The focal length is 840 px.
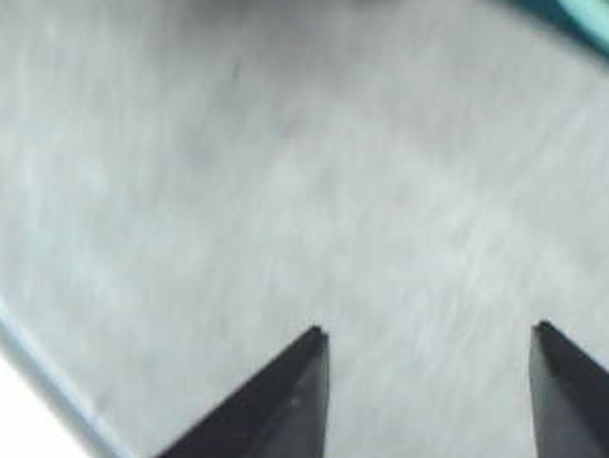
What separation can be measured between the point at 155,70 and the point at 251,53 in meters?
0.050

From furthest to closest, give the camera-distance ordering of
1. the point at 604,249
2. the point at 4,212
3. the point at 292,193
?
the point at 4,212
the point at 292,193
the point at 604,249

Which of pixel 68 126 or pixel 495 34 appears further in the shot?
pixel 68 126

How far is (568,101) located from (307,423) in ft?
0.859

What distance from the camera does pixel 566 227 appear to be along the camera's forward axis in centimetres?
32.0

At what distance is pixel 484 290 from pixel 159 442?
0.145 meters

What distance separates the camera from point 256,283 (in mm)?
364

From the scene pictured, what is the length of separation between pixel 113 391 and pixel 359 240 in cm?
12.1

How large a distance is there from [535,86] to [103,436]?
231 mm

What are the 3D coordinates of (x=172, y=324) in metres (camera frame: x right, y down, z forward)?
(-0.055, 0.040, 0.374)

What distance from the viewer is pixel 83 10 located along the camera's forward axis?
0.445 metres

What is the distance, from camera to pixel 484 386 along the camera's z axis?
317 mm

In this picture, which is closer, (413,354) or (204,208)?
(413,354)

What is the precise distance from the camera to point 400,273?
34.1 centimetres

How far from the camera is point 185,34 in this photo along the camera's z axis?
0.417 meters

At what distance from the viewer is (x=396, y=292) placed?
339 millimetres

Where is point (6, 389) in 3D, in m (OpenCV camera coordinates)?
(-0.127, 0.068, 0.397)

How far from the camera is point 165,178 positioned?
39.7 cm

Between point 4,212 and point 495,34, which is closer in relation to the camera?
point 495,34

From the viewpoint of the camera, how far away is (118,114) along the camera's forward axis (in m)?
0.417

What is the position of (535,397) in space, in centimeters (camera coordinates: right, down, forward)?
(3.1, 2.3, 11.3)

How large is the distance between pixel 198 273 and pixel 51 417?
8.5 cm

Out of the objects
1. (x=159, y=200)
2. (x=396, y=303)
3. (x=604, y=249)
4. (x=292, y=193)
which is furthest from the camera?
(x=159, y=200)
